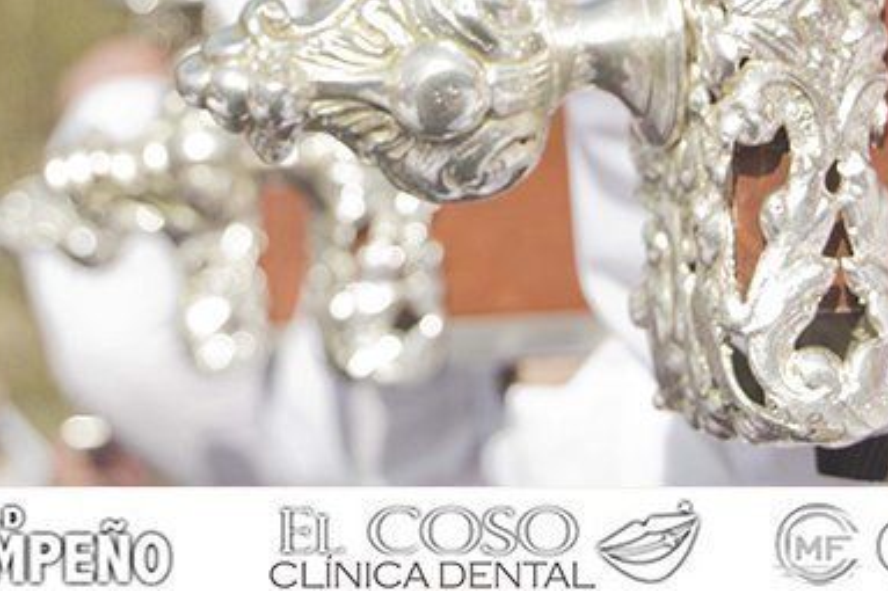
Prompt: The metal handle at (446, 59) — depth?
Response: approximately 106.2 cm

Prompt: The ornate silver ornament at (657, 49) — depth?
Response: approximately 110.3 cm

